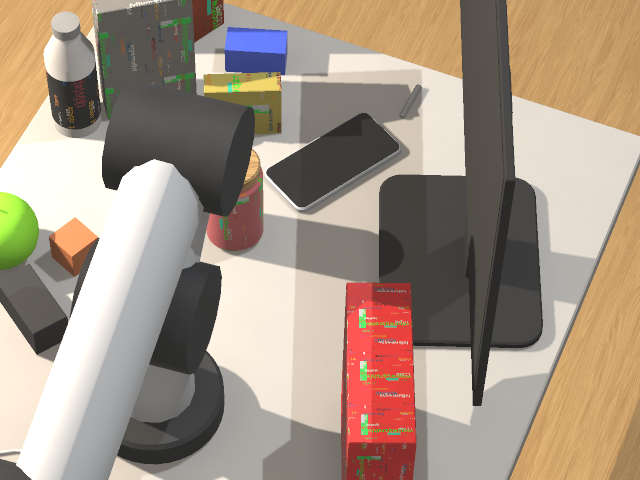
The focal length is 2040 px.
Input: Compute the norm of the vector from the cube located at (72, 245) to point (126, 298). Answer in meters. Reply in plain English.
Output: It comes to 0.35 meters.
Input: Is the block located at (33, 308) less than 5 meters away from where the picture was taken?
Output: Yes.
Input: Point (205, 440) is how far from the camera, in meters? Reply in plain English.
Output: It's 2.02 meters away.
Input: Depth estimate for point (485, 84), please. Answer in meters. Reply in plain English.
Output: I'd say 1.82 meters.
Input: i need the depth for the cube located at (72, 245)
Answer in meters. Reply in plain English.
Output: Roughly 2.12 meters from the viewpoint.
